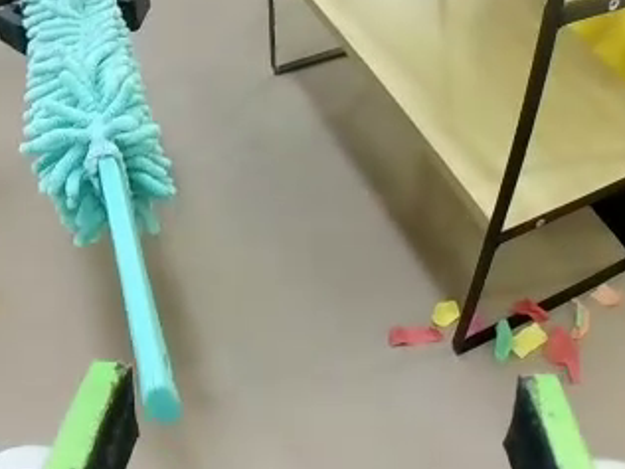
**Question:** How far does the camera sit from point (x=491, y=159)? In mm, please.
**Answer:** It's 463 millimeters away.

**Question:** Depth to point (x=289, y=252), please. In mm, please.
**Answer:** Point (x=289, y=252) sits about 649 millimeters away.

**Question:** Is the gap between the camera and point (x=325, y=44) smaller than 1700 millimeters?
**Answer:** Yes.

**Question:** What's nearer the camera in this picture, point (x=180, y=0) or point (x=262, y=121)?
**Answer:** Should be point (x=262, y=121).

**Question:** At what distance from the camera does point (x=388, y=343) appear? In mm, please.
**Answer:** Maybe 579 millimeters.

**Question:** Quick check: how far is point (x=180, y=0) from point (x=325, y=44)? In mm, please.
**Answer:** I get 236 millimeters.

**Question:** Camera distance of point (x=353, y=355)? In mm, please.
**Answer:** That's 577 millimeters.

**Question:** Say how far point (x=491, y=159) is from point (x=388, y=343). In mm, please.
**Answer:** roughly 187 millimeters

